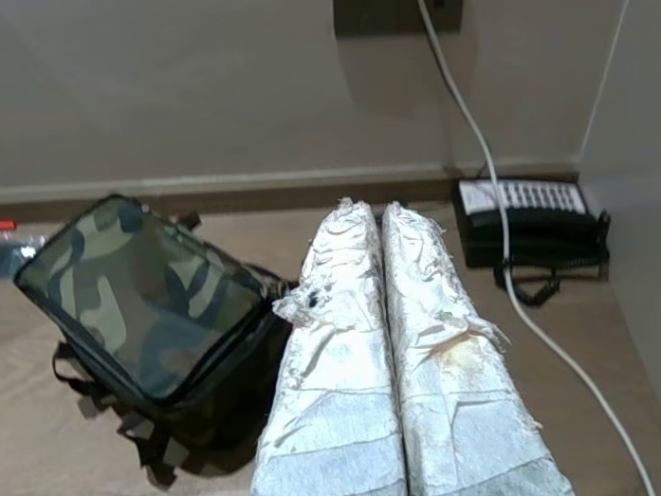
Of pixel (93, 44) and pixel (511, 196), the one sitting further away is pixel (511, 196).
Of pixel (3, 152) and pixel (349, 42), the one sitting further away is pixel (3, 152).
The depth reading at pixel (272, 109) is 947 mm.
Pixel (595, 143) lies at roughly 965 mm from the camera.
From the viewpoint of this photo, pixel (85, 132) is 971 mm away.
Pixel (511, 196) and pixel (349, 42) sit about 361 mm from each other.
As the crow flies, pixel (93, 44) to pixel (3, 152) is 276 mm.
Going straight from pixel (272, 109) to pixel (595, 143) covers 506 mm.
